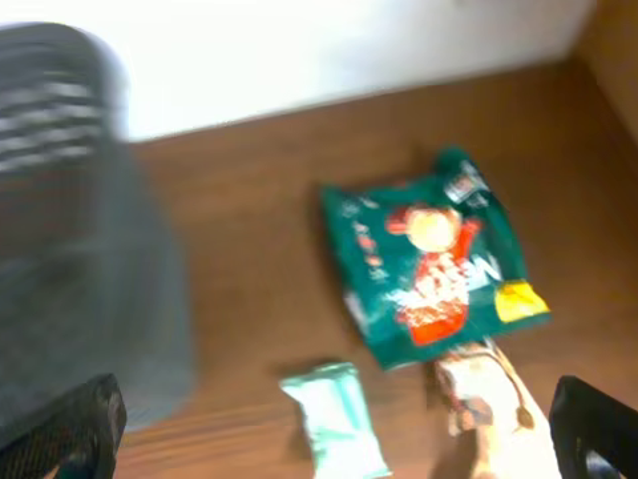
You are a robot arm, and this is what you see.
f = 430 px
[request] Does reaching the green bag at (428, 260) mean moving the hand left or right?
[reply] right
[request] How much more forward travel do the fingers need to be level with the green bag at (428, 260)?
[reply] 12.9 inches
